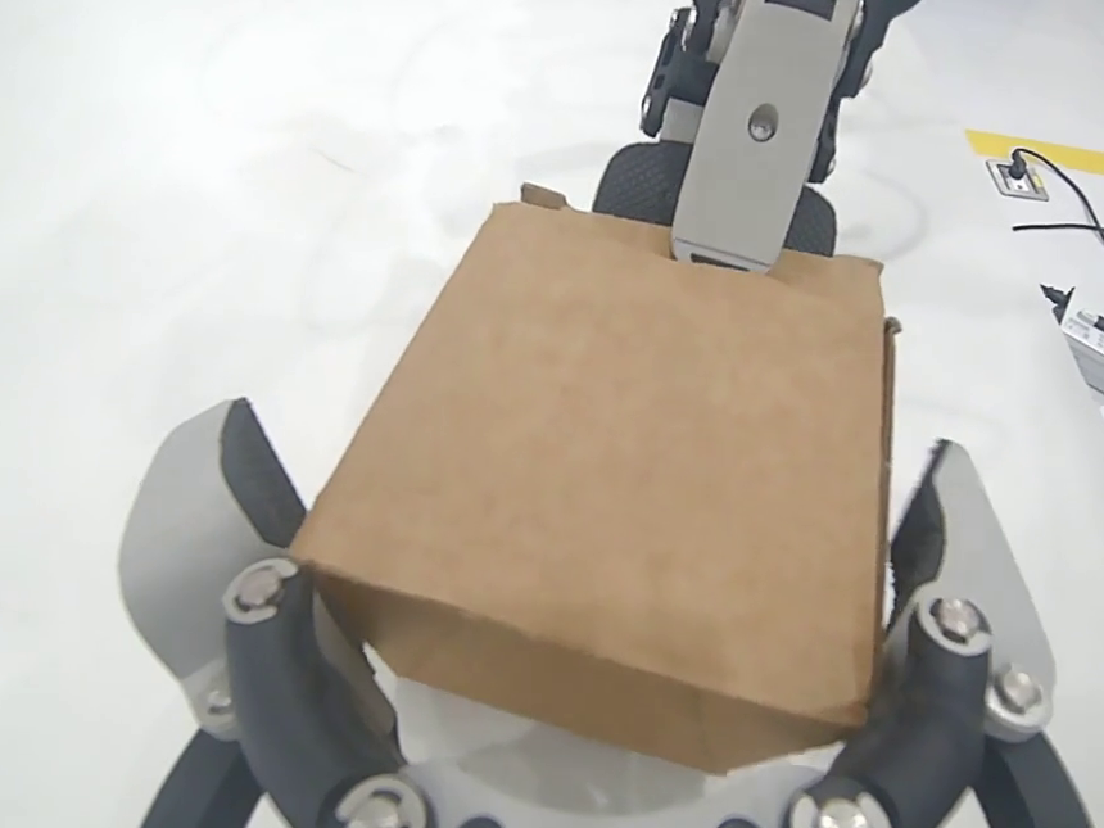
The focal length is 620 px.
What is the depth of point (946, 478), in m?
0.104
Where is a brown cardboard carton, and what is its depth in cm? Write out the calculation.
Location: (630, 483)
Edges: (362, 421), (886, 537)
Size in the image = sqrt((886 - 362)^2 + (537 - 421)^2) = 537 px
Real size ≈ 8.2 cm
Depth = focal length * real size / size in the image = 620 * 8.2 / 537 = 9.5 cm
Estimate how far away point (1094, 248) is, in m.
1.257
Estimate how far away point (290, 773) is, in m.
0.063
